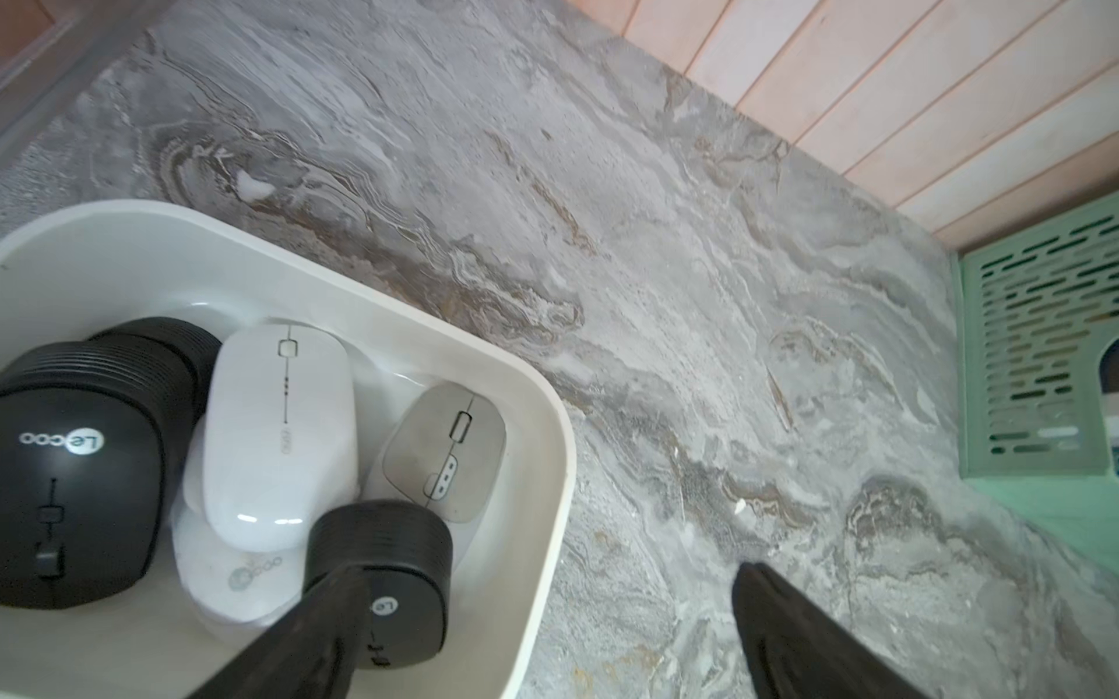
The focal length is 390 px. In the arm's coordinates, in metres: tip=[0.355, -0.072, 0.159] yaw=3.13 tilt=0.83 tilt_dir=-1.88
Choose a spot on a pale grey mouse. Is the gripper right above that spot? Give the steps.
Pale grey mouse: at (444, 452)
Where the gripper would land: (477, 532)
Error right in the image ~ -0.020 m
Error up in the image ~ 0.038 m
Image right, in the arm's axes = (cos(yaw), sin(yaw)) = (cos(3.13), sin(3.13)) = (-1.000, 0.012)
Image up, in the arm's axes = (-sin(yaw), cos(yaw)) = (-0.012, -1.000)
Move = error right * image right + error up * image up = -0.020 * (-1.000, 0.012) + 0.038 * (-0.012, -1.000) = (0.020, -0.038) m
Goal = tip + move = (0.355, -0.072) + (0.020, -0.038) = (0.375, -0.110) m
Length of the move = sqrt(0.020**2 + (-0.038)**2) = 0.043 m
Lined up (within 0.02 m)? 0.043 >= 0.02, so no
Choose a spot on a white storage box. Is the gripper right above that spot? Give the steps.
White storage box: at (106, 263)
Where the gripper would land: (477, 532)
Error right in the image ~ -0.184 m
Error up in the image ~ 0.117 m
Image right, in the arm's axes = (cos(yaw), sin(yaw)) = (cos(3.13), sin(3.13)) = (-1.000, 0.012)
Image up, in the arm's axes = (-sin(yaw), cos(yaw)) = (-0.012, -1.000)
Move = error right * image right + error up * image up = -0.184 * (-1.000, 0.012) + 0.117 * (-0.012, -1.000) = (0.183, -0.119) m
Goal = tip + move = (0.355, -0.072) + (0.183, -0.119) = (0.538, -0.191) m
Length of the move = sqrt(0.183**2 + (-0.119)**2) = 0.218 m
Lined up (within 0.02 m)? 0.218 >= 0.02, so no
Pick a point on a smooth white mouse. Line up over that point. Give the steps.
Smooth white mouse: at (281, 418)
Where the gripper would land: (477, 532)
Error right in the image ~ -0.095 m
Error up in the image ~ 0.049 m
Image right, in the arm's axes = (cos(yaw), sin(yaw)) = (cos(3.13), sin(3.13)) = (-1.000, 0.012)
Image up, in the arm's axes = (-sin(yaw), cos(yaw)) = (-0.012, -1.000)
Move = error right * image right + error up * image up = -0.095 * (-1.000, 0.012) + 0.049 * (-0.012, -1.000) = (0.094, -0.050) m
Goal = tip + move = (0.355, -0.072) + (0.094, -0.050) = (0.449, -0.122) m
Length of the move = sqrt(0.094**2 + (-0.050)**2) = 0.106 m
Lined up before moving (within 0.02 m)? 0.106 >= 0.02, so no
